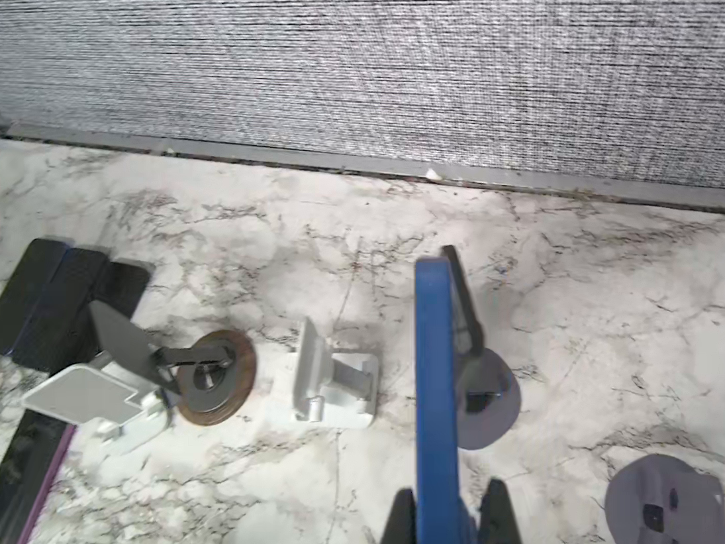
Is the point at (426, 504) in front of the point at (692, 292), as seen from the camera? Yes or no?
Yes
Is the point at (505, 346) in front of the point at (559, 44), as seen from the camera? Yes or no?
No
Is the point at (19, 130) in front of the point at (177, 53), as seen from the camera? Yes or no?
No
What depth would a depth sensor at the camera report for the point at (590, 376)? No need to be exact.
0.37 m
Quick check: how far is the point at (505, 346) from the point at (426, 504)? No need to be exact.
0.36 m
